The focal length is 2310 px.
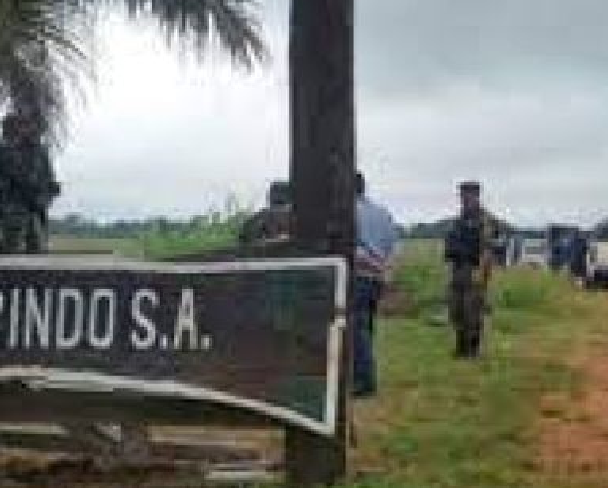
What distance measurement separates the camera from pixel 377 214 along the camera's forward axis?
17.1 meters

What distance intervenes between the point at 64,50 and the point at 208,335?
461cm

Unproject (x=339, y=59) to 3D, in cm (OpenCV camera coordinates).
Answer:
(18, -95, 1189)

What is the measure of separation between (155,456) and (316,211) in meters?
1.82

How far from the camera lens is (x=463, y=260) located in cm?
2016

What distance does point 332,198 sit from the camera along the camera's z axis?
1188cm

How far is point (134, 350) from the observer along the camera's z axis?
11.5 m

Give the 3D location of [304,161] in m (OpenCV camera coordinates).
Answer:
(0.00, -0.42, 11.93)

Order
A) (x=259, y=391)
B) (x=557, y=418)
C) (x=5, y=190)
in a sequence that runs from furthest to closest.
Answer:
(x=5, y=190) → (x=557, y=418) → (x=259, y=391)

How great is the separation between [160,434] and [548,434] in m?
2.46

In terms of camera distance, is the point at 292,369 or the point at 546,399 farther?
the point at 546,399

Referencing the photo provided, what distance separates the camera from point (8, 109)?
1851 cm

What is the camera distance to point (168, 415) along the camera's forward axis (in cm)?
1164

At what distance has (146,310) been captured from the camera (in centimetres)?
1155

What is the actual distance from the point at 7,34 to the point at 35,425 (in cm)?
309

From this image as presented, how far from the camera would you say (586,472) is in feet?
41.6

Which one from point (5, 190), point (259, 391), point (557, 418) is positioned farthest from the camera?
point (5, 190)

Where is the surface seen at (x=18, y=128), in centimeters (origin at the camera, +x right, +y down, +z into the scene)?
(-230, -93, 1863)

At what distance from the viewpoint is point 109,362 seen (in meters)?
11.5

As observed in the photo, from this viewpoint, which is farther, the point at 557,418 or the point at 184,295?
the point at 557,418

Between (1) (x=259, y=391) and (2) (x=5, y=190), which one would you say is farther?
(2) (x=5, y=190)

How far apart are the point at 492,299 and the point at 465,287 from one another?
33.7 ft

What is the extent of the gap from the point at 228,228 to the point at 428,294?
360 cm
